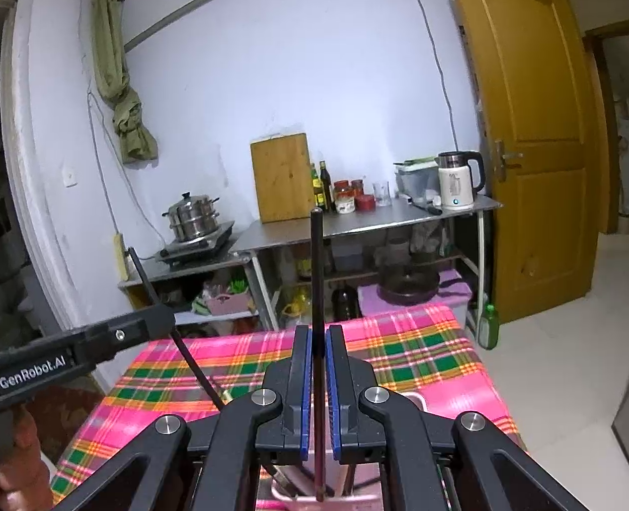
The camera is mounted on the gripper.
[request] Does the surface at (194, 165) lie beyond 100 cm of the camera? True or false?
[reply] true
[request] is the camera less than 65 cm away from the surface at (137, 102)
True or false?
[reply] false
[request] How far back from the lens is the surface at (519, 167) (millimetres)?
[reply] 1171
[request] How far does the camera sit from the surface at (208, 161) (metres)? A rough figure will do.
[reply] 1.62
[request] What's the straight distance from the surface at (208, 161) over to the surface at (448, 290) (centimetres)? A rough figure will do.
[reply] 142
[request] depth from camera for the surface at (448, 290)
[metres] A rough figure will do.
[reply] 1.34
